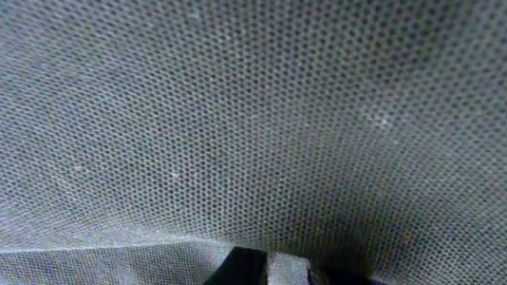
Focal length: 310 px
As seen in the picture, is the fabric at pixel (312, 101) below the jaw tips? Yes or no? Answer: no
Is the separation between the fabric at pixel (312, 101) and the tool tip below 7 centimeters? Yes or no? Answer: yes
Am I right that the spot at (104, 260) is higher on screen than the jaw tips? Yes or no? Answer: no
